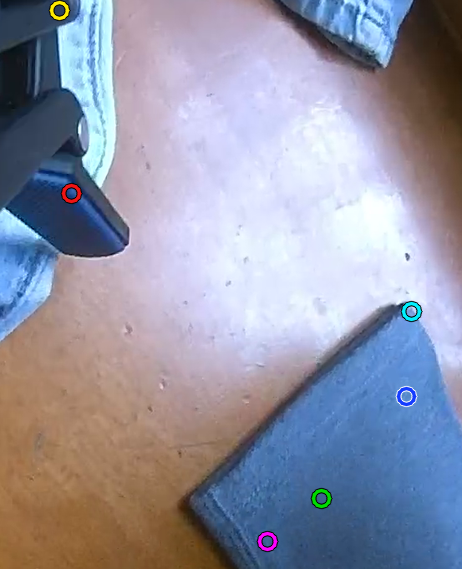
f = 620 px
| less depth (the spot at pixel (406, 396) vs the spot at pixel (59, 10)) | The spot at pixel (59, 10) |
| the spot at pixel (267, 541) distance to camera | 6.6 inches |
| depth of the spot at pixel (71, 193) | 4.2 inches |
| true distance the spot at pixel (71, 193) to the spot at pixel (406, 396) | 5.3 inches |
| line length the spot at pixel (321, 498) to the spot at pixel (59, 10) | 5.9 inches |
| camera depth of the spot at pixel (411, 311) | 7.8 inches |
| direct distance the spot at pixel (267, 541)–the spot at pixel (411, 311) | 3.4 inches |
